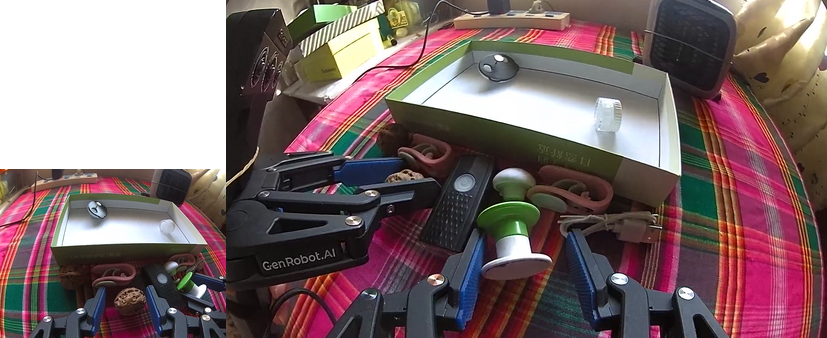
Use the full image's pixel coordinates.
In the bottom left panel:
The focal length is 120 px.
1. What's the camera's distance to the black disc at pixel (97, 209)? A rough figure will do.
7 inches
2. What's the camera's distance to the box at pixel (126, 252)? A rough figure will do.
5 inches
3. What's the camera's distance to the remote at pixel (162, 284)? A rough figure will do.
5 inches
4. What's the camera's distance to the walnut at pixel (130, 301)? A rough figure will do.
4 inches
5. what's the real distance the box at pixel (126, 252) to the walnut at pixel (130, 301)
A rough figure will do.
2 inches
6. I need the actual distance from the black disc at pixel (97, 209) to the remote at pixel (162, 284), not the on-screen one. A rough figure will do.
6 inches
